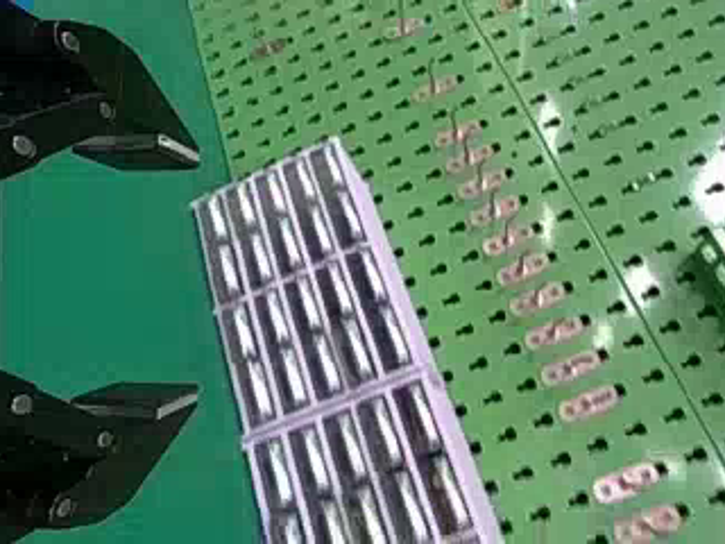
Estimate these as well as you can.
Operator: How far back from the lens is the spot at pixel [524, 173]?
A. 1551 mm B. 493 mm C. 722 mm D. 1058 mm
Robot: C
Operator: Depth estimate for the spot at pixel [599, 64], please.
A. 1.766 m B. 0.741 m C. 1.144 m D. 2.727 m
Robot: B
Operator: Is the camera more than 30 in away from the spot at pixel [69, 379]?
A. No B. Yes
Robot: A
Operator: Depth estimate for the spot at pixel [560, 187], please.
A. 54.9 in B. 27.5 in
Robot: B
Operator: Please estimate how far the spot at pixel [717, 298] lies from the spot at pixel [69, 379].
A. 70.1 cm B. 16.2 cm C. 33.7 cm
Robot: A
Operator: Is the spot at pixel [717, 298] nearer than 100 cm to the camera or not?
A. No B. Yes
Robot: B
